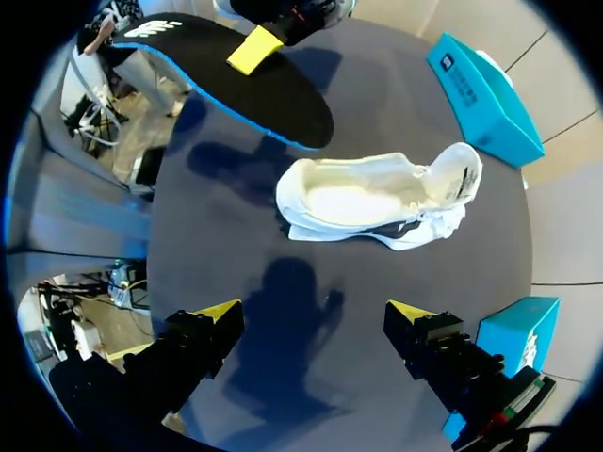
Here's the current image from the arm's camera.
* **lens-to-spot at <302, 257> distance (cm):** 27.2
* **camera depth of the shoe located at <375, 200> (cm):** 27.8
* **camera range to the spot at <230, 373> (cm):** 23.7
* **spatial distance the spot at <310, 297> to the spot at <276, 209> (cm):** 13.2
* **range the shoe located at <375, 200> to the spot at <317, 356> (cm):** 24.8
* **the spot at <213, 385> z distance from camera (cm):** 22.8
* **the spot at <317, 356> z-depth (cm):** 25.4
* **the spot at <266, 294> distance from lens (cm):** 26.1
